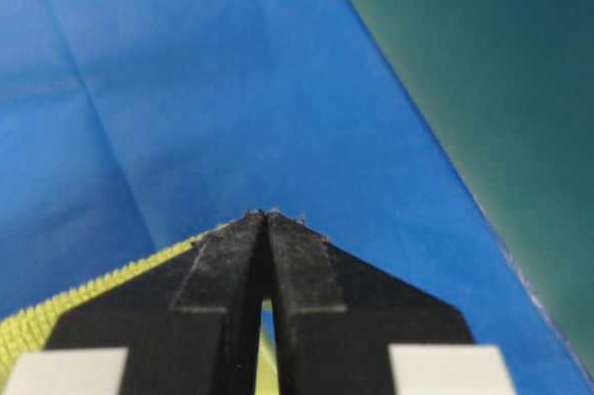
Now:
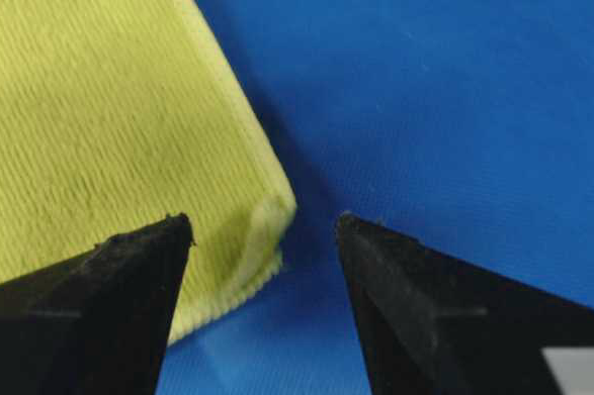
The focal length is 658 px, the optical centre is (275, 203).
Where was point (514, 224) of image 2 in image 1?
out of view
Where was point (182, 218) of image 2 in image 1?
on the gripper
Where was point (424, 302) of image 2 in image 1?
on the gripper
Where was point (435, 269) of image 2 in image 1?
on the gripper
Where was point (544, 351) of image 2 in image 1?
on the gripper
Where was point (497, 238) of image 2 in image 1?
out of view
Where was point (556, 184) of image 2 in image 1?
out of view
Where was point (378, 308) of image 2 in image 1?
on the gripper
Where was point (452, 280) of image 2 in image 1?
on the gripper
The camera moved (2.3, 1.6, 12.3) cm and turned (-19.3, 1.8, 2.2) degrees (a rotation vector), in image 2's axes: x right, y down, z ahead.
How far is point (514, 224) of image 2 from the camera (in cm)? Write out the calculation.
In image 1: out of view, so can't triangulate
Estimated depth ≈ 21.1 cm
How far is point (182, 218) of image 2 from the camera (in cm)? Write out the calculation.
In image 1: it moves with the camera, so can't triangulate
Estimated depth ≈ 14.5 cm
